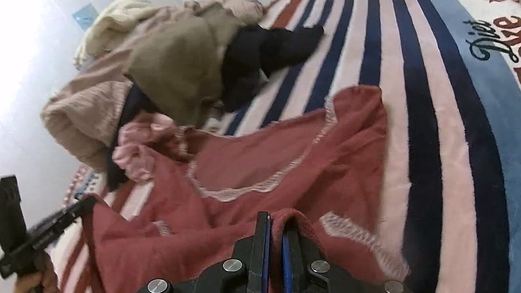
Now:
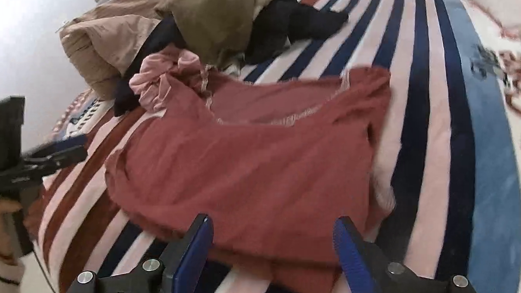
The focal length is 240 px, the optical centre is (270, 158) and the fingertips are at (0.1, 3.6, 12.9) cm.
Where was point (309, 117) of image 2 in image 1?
[296, 170]
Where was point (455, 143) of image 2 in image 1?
[475, 157]
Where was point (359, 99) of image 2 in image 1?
[350, 134]
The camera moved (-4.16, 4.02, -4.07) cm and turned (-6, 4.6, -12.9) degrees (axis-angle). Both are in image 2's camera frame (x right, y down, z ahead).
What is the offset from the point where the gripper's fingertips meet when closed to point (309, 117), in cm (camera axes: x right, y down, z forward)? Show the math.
In image 1: (296, 170)
Lens distortion: small
Corrected for the turn = (296, 170) rotated by (6, -4.6, 12.9) degrees = (276, 148)
Disparity in x = 276 − 309 = -33 px
Pixels from centre = 276 − 270 = 6 px
Depth = (focal length × move right − pixels from centre × move ahead) ÷ disparity = (240 × (-4.16) − 6 × (-4.07)) ÷ (-33) = (-998.4 − (-24.42)) ÷ (-33) = -973.98 ÷ (-33) = 29.5 cm
Right of the camera ≈ 5.0 cm
Down from the camera ≈ -5.2 cm
From the fingertips = (right, down, depth) − fingertips = (5.0, -5.2, 29.5) − (0.1, 3.6, 12.9) = (4.9, -8.8, 16.6) cm
Would the fingertips close on that exact spot? no
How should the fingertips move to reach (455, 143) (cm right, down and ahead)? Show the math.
In image 1: (475, 157)
Lens distortion: too large to triangulate
Depth by eye ≈ 21.1 cm
Right of the camera ≈ 21.0 cm
Down from the camera ≈ -1.7 cm
From the fingertips = (right, down, depth) − fingertips = (21.0, -1.7, 21.1) − (0.1, 3.6, 12.9) = (20.9, -5.3, 8.2) cm
Would the fingertips close on that exact spot? no
